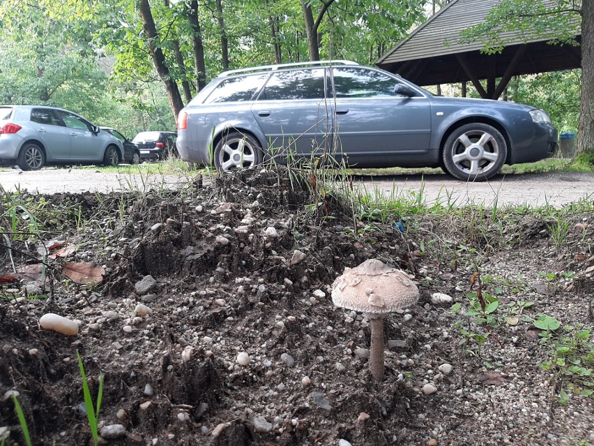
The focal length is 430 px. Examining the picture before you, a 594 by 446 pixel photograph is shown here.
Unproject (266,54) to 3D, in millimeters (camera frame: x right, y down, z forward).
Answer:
(-1304, -7226, 18562)

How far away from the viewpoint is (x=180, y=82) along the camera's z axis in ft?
46.0

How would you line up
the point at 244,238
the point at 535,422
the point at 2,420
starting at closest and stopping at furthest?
1. the point at 2,420
2. the point at 535,422
3. the point at 244,238

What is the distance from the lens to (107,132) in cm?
1441

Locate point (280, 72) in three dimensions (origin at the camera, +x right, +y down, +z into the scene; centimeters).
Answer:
(-27, -249, 717)

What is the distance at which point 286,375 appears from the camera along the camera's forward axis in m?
1.77

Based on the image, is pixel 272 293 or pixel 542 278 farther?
pixel 542 278

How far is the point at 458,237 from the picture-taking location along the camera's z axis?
3.16 metres

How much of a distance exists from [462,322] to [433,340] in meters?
0.25

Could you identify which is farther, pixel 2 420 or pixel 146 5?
pixel 146 5

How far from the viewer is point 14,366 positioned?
57.1 inches

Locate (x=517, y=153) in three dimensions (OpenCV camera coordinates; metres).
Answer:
(3.40, -1.06, 6.65)

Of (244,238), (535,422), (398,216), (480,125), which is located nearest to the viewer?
(535,422)

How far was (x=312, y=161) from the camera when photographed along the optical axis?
10.4 ft

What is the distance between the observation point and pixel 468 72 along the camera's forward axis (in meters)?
12.8

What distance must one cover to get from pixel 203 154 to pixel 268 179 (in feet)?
13.8

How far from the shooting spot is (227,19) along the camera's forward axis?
1628 cm

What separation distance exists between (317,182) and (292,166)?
34cm

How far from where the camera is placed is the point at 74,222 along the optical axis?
3.07 m

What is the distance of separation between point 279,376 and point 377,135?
18.1 feet

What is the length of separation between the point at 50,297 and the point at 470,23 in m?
13.8

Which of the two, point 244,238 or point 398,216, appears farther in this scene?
point 398,216

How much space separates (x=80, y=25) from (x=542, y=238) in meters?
15.8
